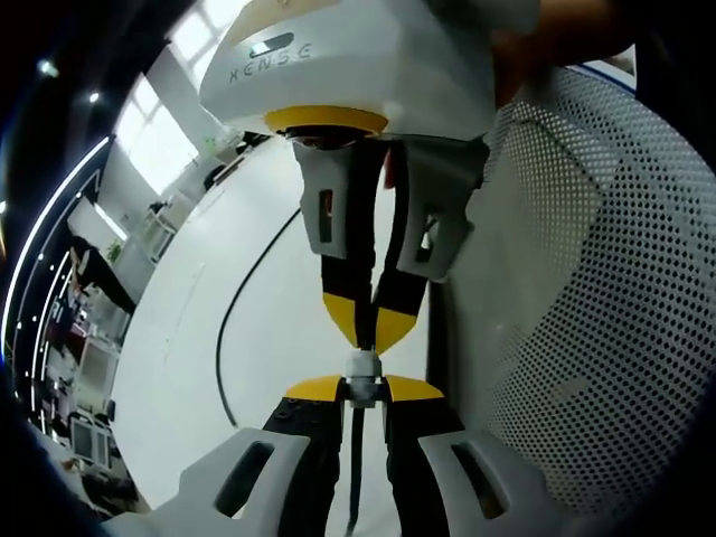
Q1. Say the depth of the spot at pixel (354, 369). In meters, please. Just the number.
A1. 0.117

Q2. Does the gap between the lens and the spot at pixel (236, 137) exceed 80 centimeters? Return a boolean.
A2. true

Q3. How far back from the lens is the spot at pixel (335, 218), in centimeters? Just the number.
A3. 10.4

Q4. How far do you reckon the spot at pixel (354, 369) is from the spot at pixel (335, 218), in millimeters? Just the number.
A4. 77

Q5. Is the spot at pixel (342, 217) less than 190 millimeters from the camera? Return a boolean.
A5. true

